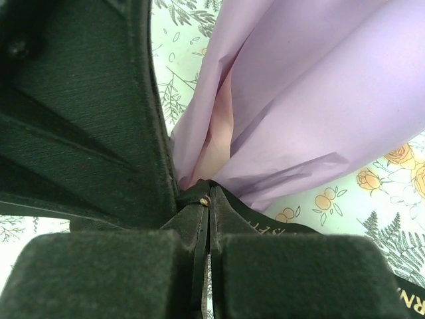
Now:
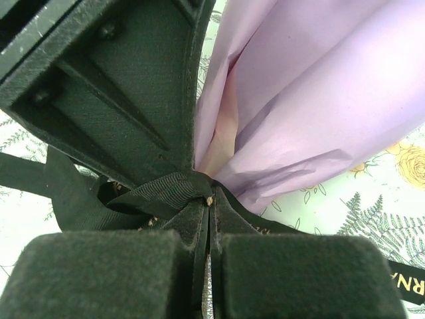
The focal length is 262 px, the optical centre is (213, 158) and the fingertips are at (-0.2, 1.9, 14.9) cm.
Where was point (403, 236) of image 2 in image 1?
[422, 254]
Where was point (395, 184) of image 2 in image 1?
[412, 200]
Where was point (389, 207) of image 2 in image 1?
[407, 224]
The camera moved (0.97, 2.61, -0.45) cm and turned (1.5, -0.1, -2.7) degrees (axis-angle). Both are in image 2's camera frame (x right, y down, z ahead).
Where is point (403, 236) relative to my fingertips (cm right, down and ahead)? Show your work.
Match in image 1: (422, 254)
Lens distortion: small
With the camera's turn undone = (422, 254) rotated by (-1.5, 0.1, 2.7) degrees = (420, 272)
Parallax in y = 272 - 236 = 36 px
Pixels from centre = 272 - 158 = 114 px
Depth = (focal length * move down - pixels from centre * move ahead) / parallax = (262 * 2.61 - 114 * (-0.45)) / 36 = (683.82 - (-51.3)) / 36 = 735.12 / 36 = 20.4 cm
Right of the camera ≈ 15.0 cm
Down from the camera ≈ 6.1 cm
Offset = (right, down, depth) - fingertips = (15.0, 6.1, 20.4) - (-0.2, 1.9, 14.9) = (15.2, 4.2, 5.5) cm
If I closed now, would that point be between the fingertips? no
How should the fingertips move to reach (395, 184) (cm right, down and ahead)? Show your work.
Match in image 1: (412, 200)
Lens distortion: small
With the camera's turn undone = (412, 200) rotated by (-1.5, 0.1, 2.7) degrees = (411, 217)
Parallax in y = 217 - 184 = 33 px
Pixels from centre = 217 - 158 = 59 px
Depth = (focal length * move down - pixels from centre * move ahead) / parallax = (262 * 2.61 - 59 * (-0.45)) / 33 = (683.82 - (-26.55)) / 33 = 710.37 / 33 = 21.5 cm
Right of the camera ≈ 15.1 cm
Down from the camera ≈ 2.2 cm
Offset = (right, down, depth) - fingertips = (15.1, 2.2, 21.5) - (-0.2, 1.9, 14.9) = (15.3, 0.3, 6.6) cm
If I closed now, would that point be between the fingertips? no
